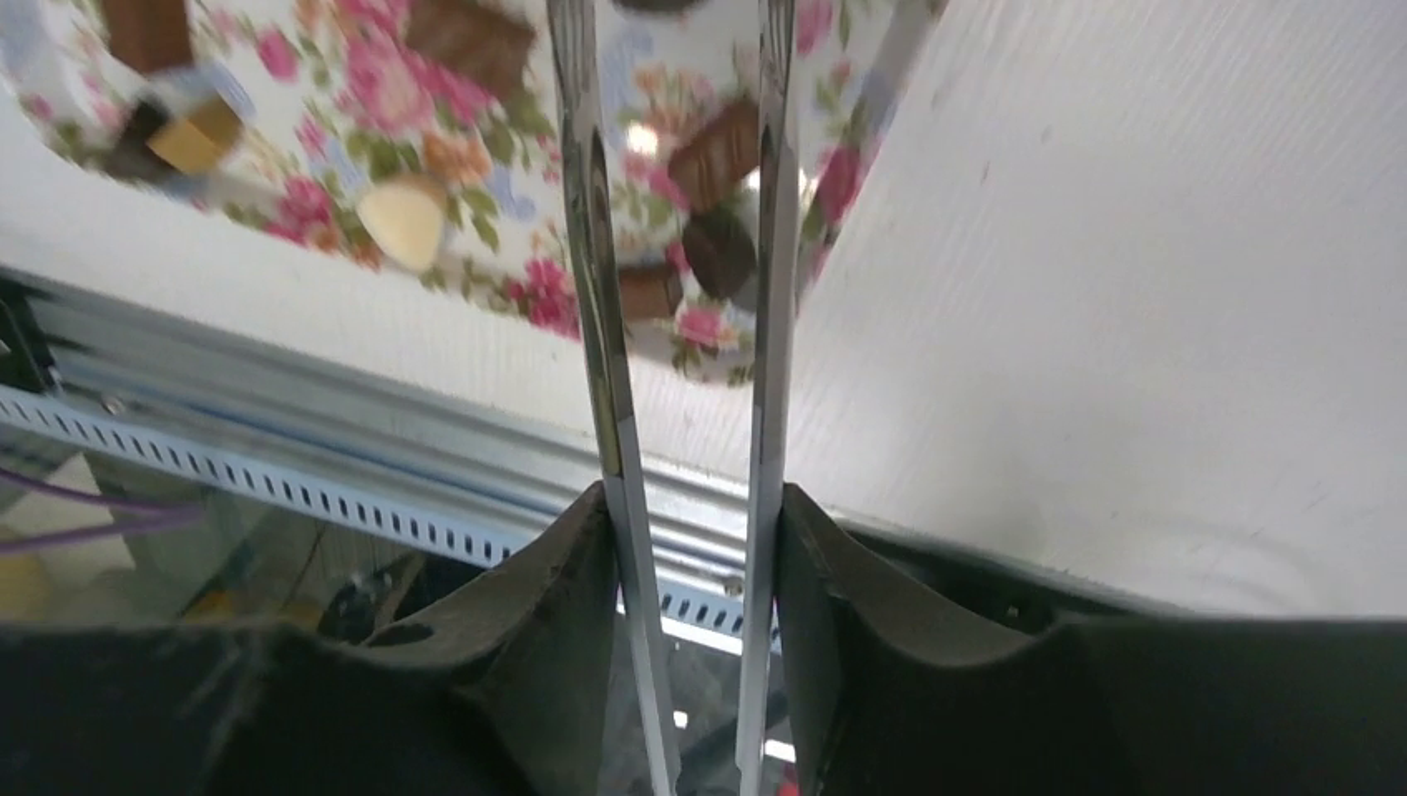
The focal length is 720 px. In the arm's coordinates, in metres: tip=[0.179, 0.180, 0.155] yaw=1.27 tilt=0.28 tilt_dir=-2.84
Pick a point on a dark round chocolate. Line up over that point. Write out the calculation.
Dark round chocolate: pixel (720, 249)
Where the gripper would land: (757, 242)
Error right in the picture ≈ -0.012 m
Error up in the picture ≈ -0.001 m
Picture right, in the arm's axes = (cos(yaw), sin(yaw)) = (cos(1.27), sin(1.27)) = (0.296, 0.955)
Picture up, in the arm's axes = (-sin(yaw), cos(yaw)) = (-0.955, 0.296)
Move = error right * picture right + error up * picture up = -0.012 * (0.296, 0.955) + (-0.001) * (-0.955, 0.296) = (-0.003, -0.012) m
Goal = tip + move = (0.179, 0.180) + (-0.003, -0.012) = (0.176, 0.168) m
Length of the move = sqrt((-0.003)^2 + (-0.012)^2) = 0.012 m
Lined up to begin with (within 0.02 m)? 0.012 < 0.02, so yes
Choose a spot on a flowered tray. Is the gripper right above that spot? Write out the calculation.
Flowered tray: pixel (359, 115)
Where the gripper would land: (757, 242)
Error right in the picture ≈ -0.144 m
Error up in the picture ≈ 0.034 m
Picture right, in the arm's axes = (cos(yaw), sin(yaw)) = (cos(1.27), sin(1.27)) = (0.296, 0.955)
Picture up, in the arm's axes = (-sin(yaw), cos(yaw)) = (-0.955, 0.296)
Move = error right * picture right + error up * picture up = -0.144 * (0.296, 0.955) + 0.034 * (-0.955, 0.296) = (-0.075, -0.127) m
Goal = tip + move = (0.179, 0.180) + (-0.075, -0.127) = (0.104, 0.053) m
Length of the move = sqrt((-0.075)^2 + (-0.127)^2) = 0.147 m
Lined up (within 0.02 m)? 0.147 >= 0.02, so no
